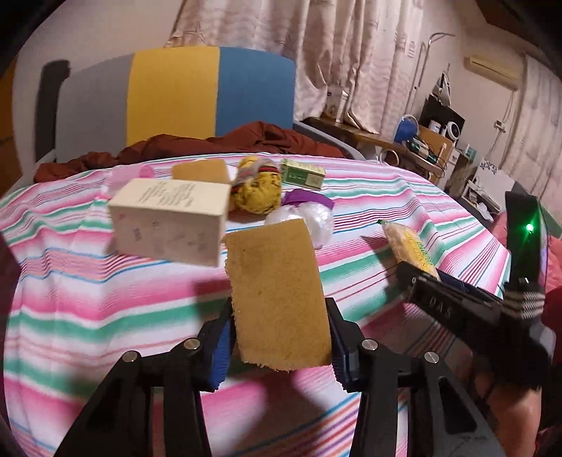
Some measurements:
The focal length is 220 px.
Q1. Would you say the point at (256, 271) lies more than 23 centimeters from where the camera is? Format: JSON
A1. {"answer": false}

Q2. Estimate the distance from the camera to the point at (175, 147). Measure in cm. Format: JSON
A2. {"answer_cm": 35.2}

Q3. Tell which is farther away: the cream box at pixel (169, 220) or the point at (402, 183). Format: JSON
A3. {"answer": "point at (402, 183)"}

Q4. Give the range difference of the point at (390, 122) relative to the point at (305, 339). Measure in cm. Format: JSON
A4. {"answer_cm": 122.3}

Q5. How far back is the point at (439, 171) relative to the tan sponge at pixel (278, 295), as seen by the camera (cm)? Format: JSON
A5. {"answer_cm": 123.0}

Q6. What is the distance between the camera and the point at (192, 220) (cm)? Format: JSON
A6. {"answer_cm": 14.5}

